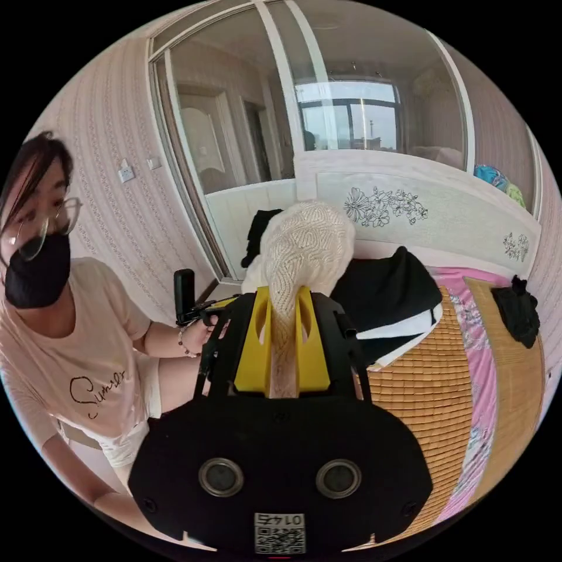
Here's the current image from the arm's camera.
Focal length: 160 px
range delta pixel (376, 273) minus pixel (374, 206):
-24.2 cm
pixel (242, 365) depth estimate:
6.6 cm
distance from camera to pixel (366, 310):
36.7 cm
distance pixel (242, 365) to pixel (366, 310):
37.4 cm
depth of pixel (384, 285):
36.6 cm
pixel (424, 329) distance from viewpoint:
31.2 cm
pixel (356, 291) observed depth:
39.0 cm
